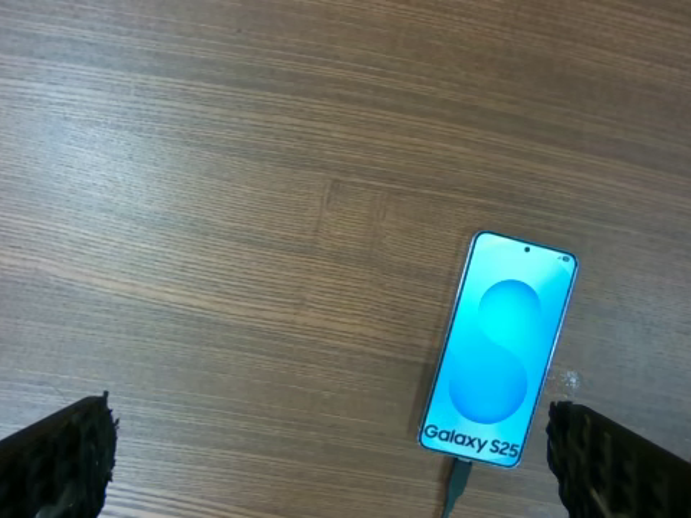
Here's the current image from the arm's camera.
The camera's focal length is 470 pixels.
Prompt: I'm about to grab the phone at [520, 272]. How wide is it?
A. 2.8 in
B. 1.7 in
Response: A.

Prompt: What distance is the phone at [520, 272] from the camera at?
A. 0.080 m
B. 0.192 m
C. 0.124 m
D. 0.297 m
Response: D.

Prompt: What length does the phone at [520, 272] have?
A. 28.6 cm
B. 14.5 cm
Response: B.

